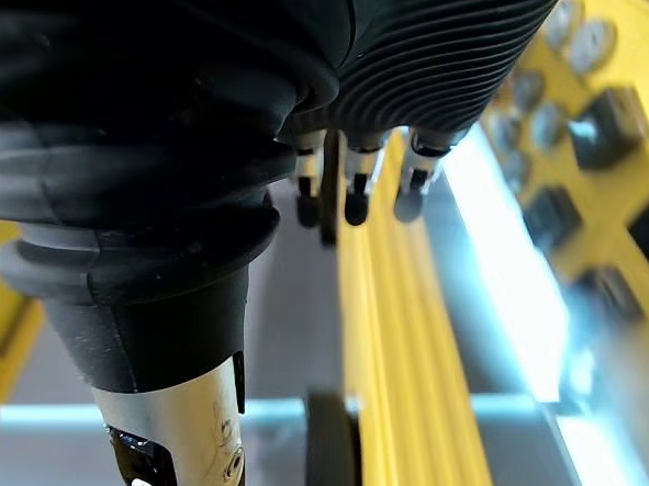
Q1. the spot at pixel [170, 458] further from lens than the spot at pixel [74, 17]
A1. yes

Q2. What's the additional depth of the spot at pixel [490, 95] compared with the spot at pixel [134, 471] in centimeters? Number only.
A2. 2.3

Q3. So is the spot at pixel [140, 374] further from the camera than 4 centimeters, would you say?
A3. yes

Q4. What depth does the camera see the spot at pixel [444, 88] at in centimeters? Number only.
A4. 8.4

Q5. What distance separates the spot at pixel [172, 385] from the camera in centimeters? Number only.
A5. 6.6

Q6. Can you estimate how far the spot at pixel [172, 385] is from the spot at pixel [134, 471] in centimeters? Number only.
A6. 2.6

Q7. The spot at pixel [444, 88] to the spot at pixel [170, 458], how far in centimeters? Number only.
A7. 10.8

